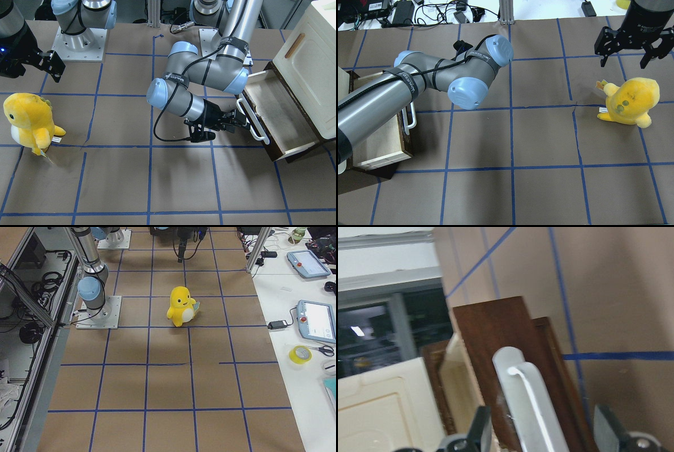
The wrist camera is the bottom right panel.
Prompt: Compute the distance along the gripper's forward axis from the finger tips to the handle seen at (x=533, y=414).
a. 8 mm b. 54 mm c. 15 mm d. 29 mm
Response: b

